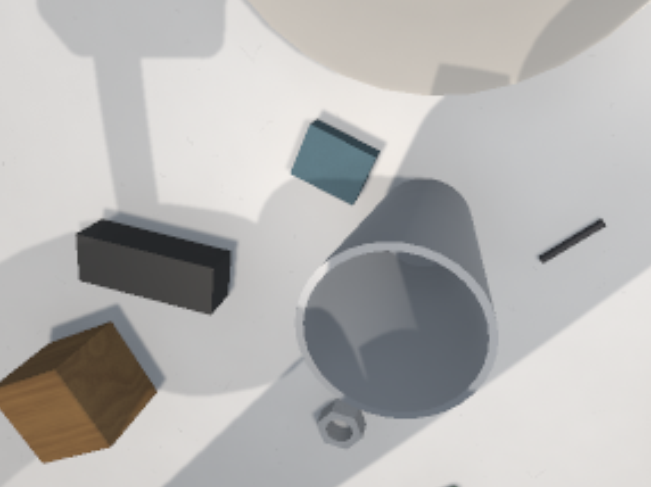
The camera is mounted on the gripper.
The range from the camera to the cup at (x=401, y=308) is 0.261 meters.
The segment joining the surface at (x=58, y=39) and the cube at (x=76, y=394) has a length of 0.188 meters.
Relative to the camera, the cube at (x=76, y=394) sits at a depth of 0.321 meters.
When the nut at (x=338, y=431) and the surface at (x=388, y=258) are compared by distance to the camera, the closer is the surface at (x=388, y=258).
